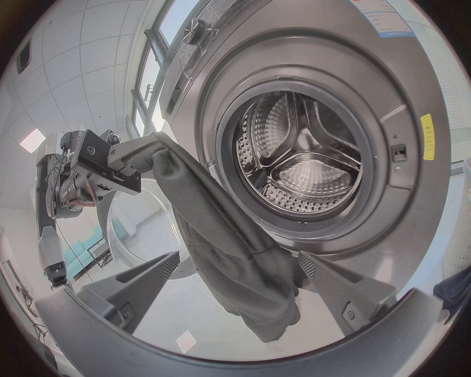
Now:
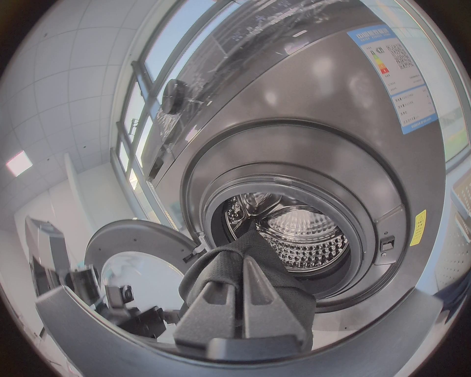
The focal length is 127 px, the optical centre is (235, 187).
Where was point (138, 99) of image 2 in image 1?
[153, 66]
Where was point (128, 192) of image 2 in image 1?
hidden
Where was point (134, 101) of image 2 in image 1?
[149, 67]
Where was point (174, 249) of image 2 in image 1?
hidden
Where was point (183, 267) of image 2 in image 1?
hidden
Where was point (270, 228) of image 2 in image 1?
[281, 181]
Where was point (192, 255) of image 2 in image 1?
hidden
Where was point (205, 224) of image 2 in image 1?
[215, 147]
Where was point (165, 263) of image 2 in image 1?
hidden
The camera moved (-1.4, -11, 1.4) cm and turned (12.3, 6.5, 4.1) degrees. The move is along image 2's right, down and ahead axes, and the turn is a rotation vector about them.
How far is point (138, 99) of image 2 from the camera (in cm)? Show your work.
In image 1: (153, 66)
Lens distortion: too large to triangulate
Estimated depth ≈ 139.9 cm
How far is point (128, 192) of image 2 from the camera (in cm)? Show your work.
In image 1: hidden, so can't triangulate
Estimated depth ≈ 293.9 cm
